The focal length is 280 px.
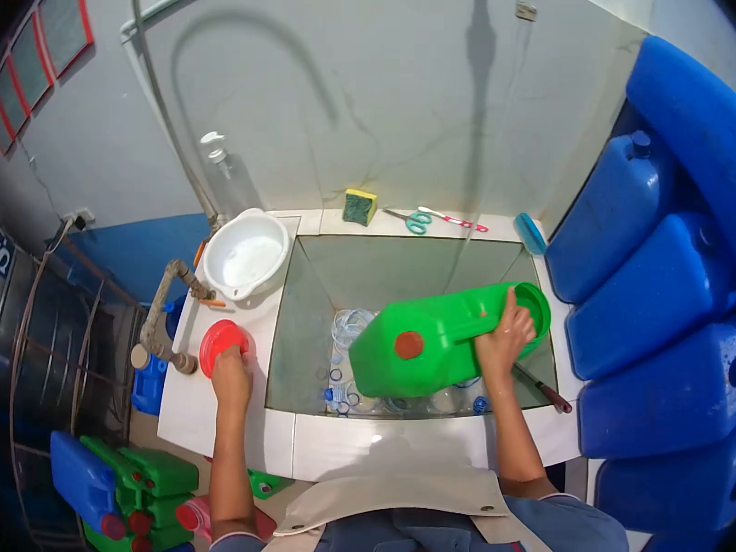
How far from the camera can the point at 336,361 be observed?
0.92 m

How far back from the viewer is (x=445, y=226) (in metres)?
0.67

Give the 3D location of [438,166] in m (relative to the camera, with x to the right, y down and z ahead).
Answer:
(0.161, -0.253, 0.605)

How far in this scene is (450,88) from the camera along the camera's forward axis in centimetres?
47.5

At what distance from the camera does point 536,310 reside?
499 mm

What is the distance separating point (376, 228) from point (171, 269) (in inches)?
18.52

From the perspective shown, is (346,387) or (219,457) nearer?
(219,457)

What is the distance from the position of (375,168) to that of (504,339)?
1.466 feet

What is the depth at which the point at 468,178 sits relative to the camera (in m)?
0.64

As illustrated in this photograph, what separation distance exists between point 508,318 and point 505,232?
353 mm

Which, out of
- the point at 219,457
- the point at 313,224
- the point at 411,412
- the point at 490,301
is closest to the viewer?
the point at 219,457

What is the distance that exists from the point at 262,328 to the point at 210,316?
0.14 m

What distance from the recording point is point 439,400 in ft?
2.73

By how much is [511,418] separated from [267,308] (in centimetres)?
51.0

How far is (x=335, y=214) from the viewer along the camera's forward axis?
70.2 centimetres

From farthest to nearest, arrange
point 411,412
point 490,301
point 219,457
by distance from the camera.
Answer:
point 411,412, point 490,301, point 219,457

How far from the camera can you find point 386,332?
17.53 inches

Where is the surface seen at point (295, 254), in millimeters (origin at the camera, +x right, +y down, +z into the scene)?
(-175, -51, 671)

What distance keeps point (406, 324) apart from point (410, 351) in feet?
0.15

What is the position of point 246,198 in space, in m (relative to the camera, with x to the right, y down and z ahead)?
(-0.314, -0.198, 0.666)

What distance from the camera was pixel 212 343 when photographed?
1.723 feet

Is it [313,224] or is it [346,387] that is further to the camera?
[346,387]
